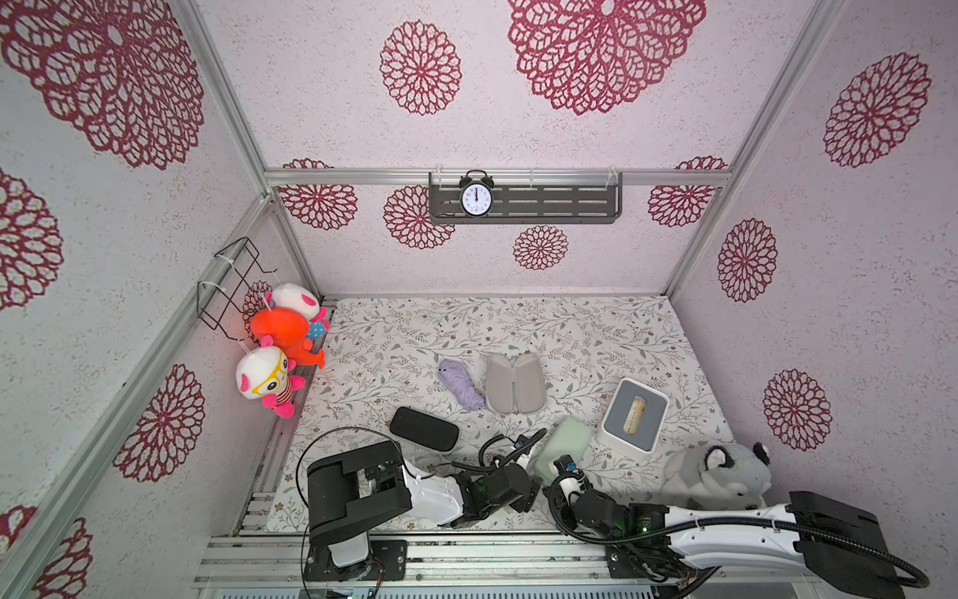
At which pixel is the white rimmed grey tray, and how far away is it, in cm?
(633, 417), 94.2 cm
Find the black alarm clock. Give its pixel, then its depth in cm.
(477, 198), 91.9 cm
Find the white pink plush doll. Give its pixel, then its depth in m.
(291, 296), 0.955 m
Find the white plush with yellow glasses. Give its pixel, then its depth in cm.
(263, 372), 81.5 cm
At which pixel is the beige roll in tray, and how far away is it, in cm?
(631, 423), 92.9 cm
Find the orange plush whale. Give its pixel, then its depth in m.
(287, 329), 0.897 m
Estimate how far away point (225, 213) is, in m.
0.832
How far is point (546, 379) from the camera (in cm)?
103.9
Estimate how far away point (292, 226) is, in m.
1.065
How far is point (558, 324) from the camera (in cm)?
117.0
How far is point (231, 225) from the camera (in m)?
0.855
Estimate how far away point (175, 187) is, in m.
0.693
